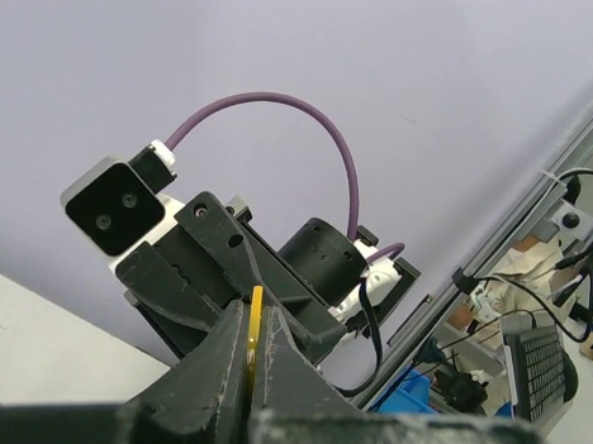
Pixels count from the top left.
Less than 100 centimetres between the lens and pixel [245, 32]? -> yes
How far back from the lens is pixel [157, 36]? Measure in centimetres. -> 71.8 centimetres
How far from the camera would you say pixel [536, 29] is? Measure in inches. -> 27.7 inches
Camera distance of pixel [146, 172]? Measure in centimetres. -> 27.4 centimetres
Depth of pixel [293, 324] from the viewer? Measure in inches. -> 8.3 inches
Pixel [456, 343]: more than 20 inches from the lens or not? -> yes
